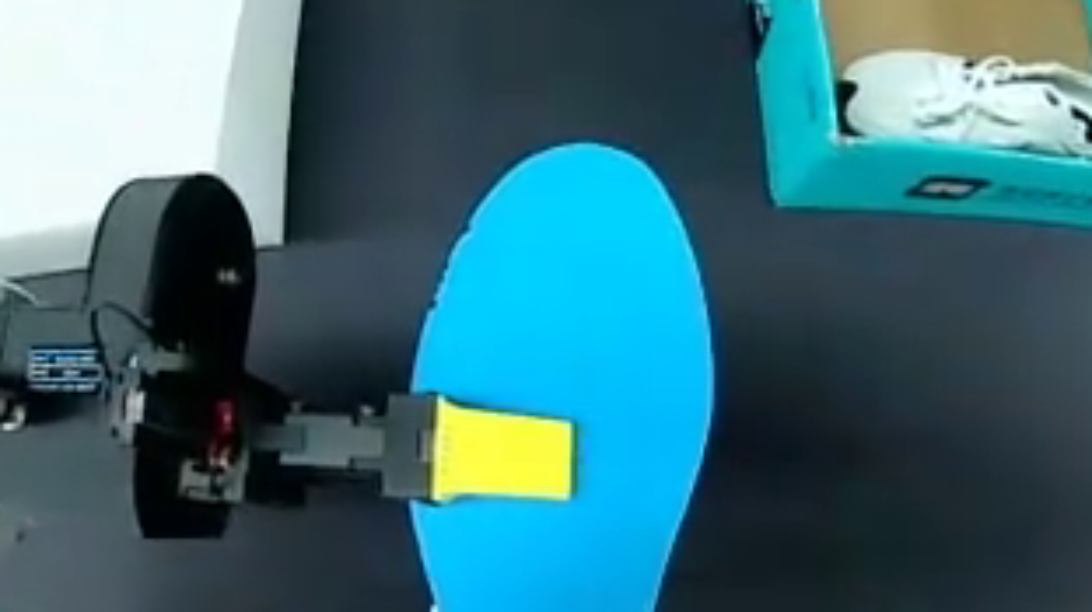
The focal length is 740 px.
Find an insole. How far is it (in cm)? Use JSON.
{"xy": [568, 529], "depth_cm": 20.2}
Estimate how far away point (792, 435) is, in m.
0.566
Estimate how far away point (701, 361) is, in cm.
21.7
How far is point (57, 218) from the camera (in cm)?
41.8
